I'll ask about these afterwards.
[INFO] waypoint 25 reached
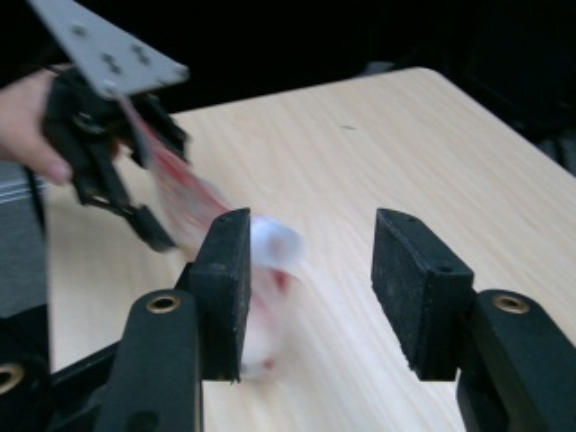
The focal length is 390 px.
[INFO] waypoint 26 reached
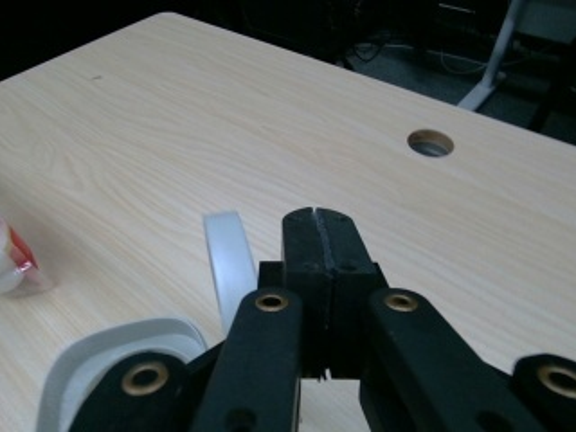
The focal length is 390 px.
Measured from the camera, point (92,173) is 41 cm away.
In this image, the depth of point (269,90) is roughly 50 cm.
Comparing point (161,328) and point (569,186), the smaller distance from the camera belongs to point (161,328).
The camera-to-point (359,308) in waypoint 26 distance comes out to 8 cm.
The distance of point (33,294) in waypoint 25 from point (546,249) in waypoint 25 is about 115 cm.
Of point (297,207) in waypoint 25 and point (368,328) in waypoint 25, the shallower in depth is point (368,328) in waypoint 25.
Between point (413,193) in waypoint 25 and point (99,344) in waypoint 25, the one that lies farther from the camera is point (413,193) in waypoint 25.
